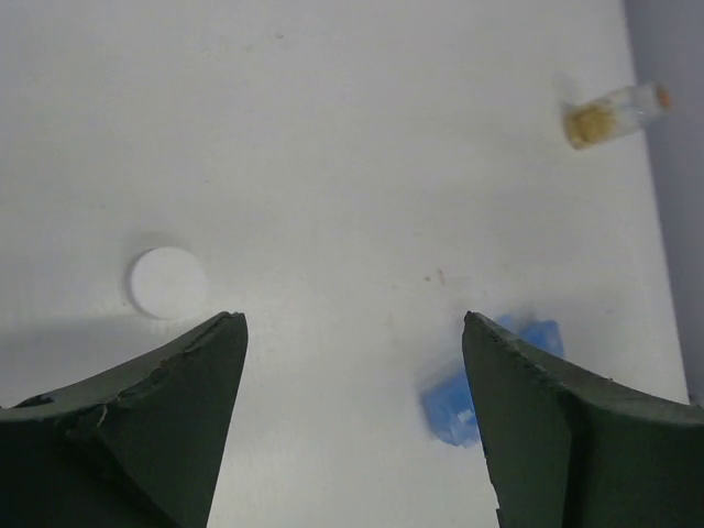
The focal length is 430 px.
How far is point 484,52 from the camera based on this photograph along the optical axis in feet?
1.424

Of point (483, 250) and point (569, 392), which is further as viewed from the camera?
point (483, 250)

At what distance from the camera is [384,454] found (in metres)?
0.305

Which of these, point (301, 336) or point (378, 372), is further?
point (378, 372)

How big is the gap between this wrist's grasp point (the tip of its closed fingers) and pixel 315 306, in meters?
0.141

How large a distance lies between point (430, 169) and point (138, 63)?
22.9 centimetres

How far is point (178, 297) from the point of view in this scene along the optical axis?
23.8 centimetres

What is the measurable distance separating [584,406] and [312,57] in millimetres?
306

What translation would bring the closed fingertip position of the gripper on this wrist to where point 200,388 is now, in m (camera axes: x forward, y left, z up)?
(-0.043, 0.038, -0.012)

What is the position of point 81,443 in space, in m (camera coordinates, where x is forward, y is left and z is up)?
(0.061, 0.039, -0.025)

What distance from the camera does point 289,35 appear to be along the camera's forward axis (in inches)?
11.91

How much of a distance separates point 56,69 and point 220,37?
97 mm

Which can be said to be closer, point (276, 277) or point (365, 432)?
point (276, 277)

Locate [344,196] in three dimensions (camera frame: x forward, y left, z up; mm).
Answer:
(313, 5, 52)

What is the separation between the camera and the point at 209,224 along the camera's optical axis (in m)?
0.254

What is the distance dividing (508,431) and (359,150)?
0.848ft

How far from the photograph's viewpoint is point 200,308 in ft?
0.804

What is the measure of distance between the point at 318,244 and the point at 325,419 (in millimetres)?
116

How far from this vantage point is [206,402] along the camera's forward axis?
110 millimetres

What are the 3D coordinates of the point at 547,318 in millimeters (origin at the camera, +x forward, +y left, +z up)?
(441, -200, -52)

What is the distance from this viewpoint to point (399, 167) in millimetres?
347

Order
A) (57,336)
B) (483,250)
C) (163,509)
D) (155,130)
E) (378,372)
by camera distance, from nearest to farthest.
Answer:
(163,509), (57,336), (155,130), (378,372), (483,250)

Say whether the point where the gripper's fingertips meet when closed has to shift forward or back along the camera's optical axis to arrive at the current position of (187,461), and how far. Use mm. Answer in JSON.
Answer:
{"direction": "back", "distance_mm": 50}

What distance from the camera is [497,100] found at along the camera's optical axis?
1.436 ft

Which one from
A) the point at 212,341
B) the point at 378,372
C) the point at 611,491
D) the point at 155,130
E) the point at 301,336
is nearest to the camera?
the point at 611,491

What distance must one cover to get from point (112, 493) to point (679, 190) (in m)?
0.802

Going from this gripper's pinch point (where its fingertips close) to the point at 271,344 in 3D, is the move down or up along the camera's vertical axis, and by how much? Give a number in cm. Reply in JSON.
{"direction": "down", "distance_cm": 2.9}
